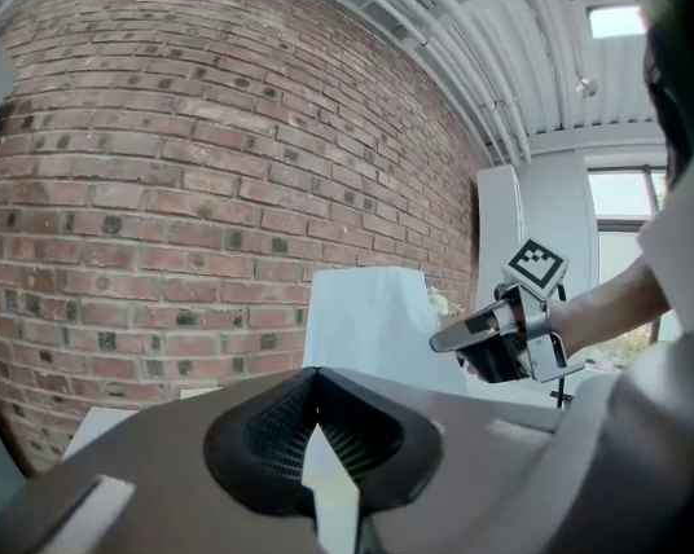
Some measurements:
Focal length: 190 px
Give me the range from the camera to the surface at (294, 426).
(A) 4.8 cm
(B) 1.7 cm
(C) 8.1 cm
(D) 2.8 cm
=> (C)
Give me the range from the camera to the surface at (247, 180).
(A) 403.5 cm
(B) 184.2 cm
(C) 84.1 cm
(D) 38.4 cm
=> (D)
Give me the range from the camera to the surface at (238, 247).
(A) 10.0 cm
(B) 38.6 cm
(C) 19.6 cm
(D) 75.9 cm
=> (B)
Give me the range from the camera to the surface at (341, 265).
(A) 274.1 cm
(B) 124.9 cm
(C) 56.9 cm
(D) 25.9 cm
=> (C)
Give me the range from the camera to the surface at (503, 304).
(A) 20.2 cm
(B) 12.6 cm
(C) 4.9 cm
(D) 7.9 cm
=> (A)
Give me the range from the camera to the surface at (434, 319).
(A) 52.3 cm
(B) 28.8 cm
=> (B)
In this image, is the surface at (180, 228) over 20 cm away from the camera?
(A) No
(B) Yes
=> (B)
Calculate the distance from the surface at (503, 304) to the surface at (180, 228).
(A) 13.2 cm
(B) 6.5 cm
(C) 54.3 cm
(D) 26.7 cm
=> (C)
